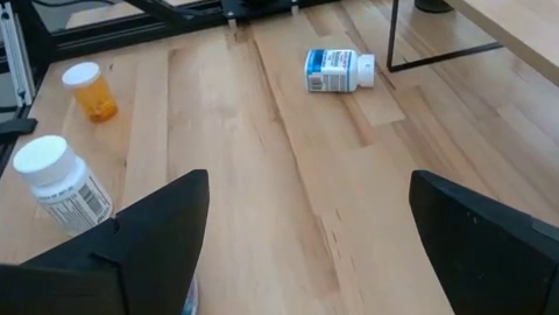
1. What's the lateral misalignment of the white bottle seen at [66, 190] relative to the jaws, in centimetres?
19.2 centimeters to the left.
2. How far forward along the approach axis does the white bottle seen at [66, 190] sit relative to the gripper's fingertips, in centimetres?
18.4 centimeters.
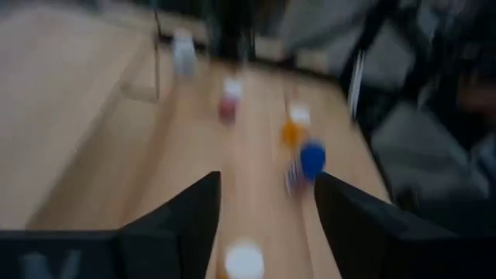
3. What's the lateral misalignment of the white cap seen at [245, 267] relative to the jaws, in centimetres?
1.5 centimeters to the left.
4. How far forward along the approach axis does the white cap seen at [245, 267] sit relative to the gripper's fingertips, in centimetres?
10.9 centimeters.
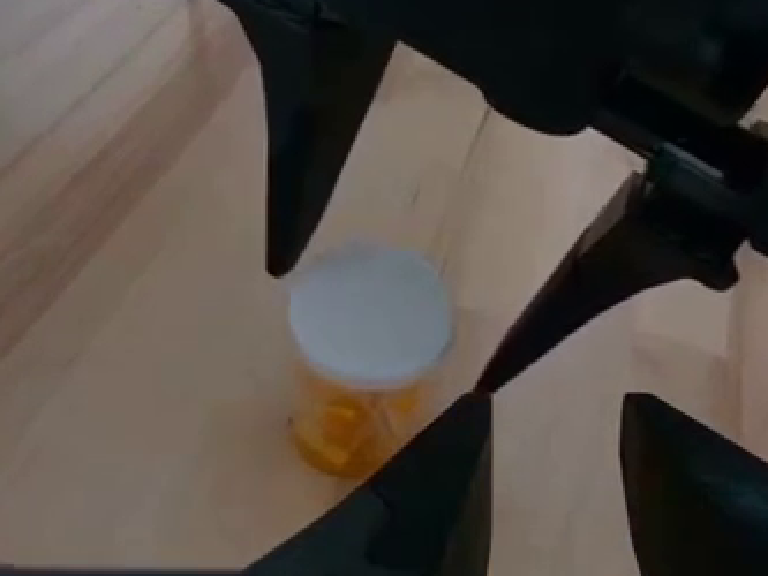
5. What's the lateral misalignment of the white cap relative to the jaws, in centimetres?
4.6 centimeters to the left.
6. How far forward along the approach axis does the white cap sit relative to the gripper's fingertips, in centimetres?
9.6 centimeters.
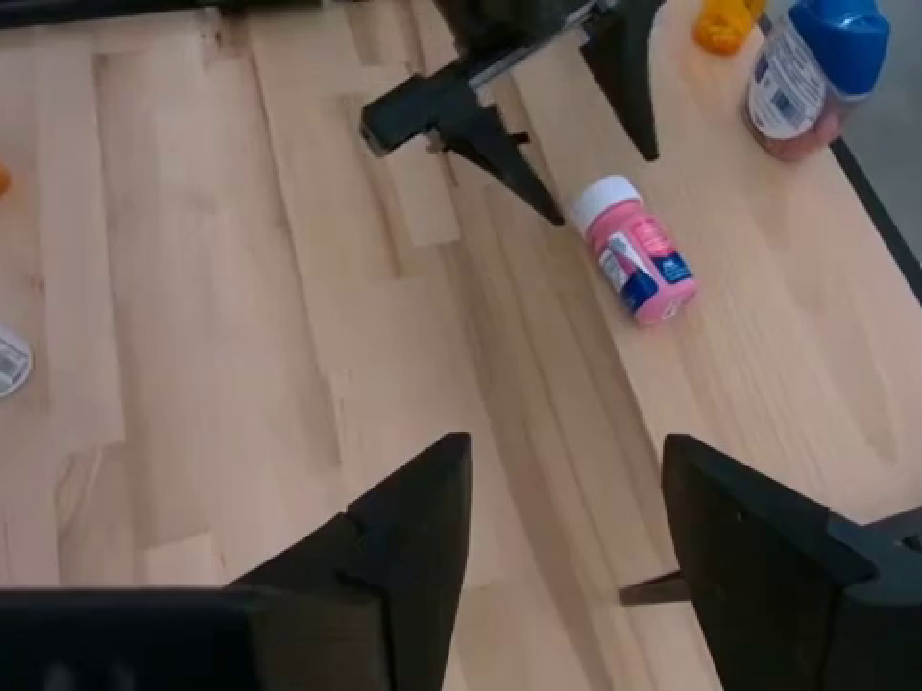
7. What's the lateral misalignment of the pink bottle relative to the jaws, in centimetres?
5.6 centimeters to the right.
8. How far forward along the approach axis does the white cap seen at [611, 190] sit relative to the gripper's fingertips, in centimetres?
25.0 centimeters.
